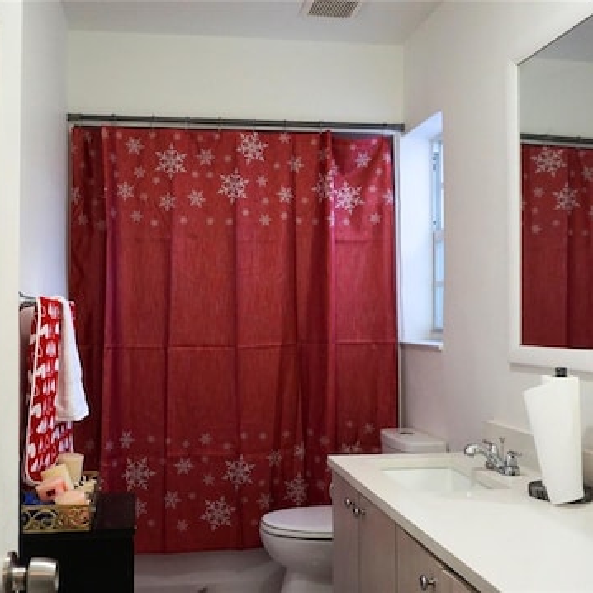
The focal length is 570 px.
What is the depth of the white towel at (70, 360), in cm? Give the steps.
Edges: (65, 298), (74, 422)
Physical size ≈ 37.7 cm
Apparent size = √((74 - 65)² + (422 - 298)²) = 124 px
Distance from the camera = focal length · physical size / apparent size = 570 · 37.7 / 124 = 173.3 cm
